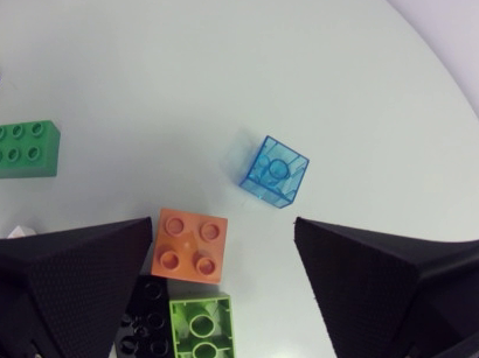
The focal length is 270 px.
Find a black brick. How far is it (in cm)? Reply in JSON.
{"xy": [144, 324], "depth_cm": 10.9}
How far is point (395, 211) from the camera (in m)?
0.19
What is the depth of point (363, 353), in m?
0.06
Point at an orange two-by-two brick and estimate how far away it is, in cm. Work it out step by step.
Pixel: (189, 245)
Opposite edges: (154, 241), (224, 251)
Size in pixels = sqrt((224 - 154)^2 + (251 - 241)^2) = 71 px
Real size: about 3.1 cm
Depth = focal length * real size / size in pixels = 270 * 3.1 / 71 = 11.8 cm
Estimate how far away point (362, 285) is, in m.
0.06
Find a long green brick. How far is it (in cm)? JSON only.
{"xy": [4, 149], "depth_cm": 12.4}
